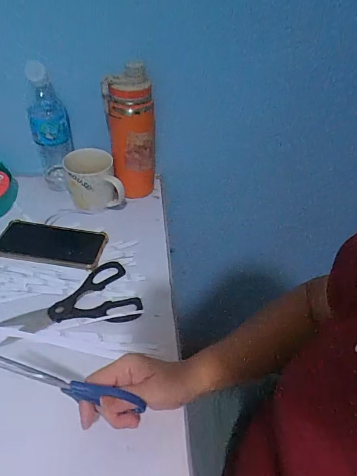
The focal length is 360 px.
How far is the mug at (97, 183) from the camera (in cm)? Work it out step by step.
Edges: (81, 148), (102, 211)
Real span ≈ 11.8 cm
Span in the image = sqrt((102 - 81)^2 + (211 - 148)^2) = 66 px
Depth = focal length * real span / span in the image = 360 * 11.8 / 66 = 64.4 cm
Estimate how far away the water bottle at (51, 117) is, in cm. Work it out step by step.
Edges: (32, 60), (64, 189)
Real span ≈ 23.3 cm
Span in the image = sqrt((64 - 32)^2 + (189 - 60)^2) = 133 px
Depth = focal length * real span / span in the image = 360 * 23.3 / 133 = 63.1 cm
